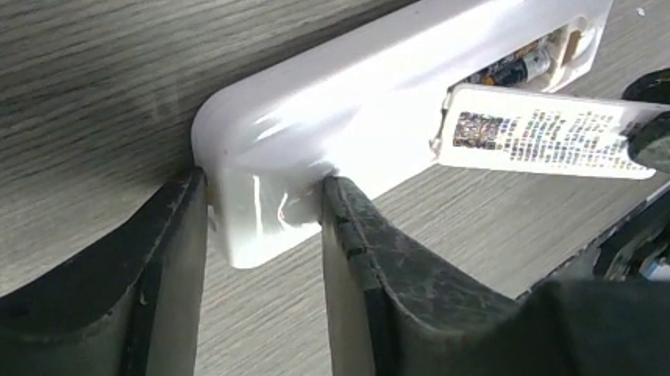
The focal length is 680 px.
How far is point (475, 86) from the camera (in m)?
0.158
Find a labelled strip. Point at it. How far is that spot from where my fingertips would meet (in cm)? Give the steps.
Where the fingertips would meet: at (258, 181), depth ≈ 14.9 cm
Labelled strip: at (541, 139), depth ≈ 16.2 cm
Ahead = object depth - fingertip depth = 16.2 - 14.9 = 1.3 cm
Right of the fingertips ≈ 6.8 cm
Down from the fingertips ≈ -0.8 cm
Total distance = √(ahead² + right² + down²) = √(1.3² + 6.8² + (-0.8)²) = 7.0 cm
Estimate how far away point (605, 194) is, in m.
0.367
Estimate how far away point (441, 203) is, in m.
0.243
